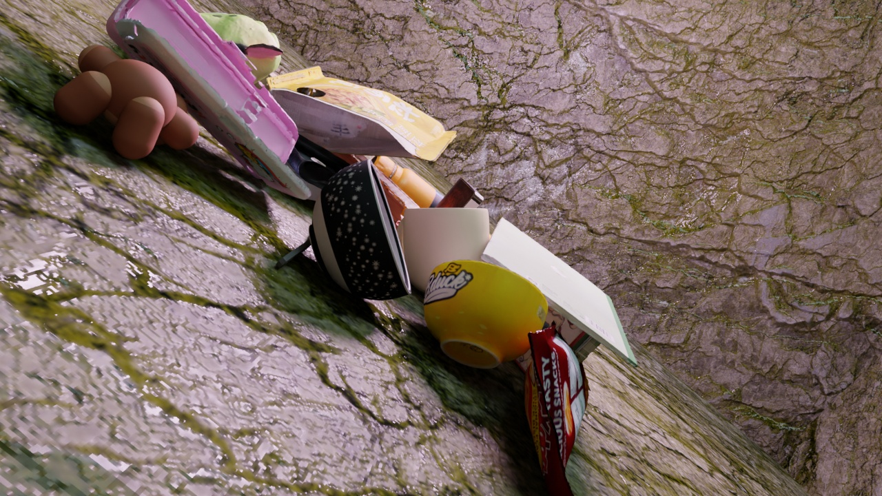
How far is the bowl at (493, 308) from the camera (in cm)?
59.2
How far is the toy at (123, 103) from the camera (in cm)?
47.3
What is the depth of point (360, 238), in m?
0.51
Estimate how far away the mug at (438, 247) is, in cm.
73.1
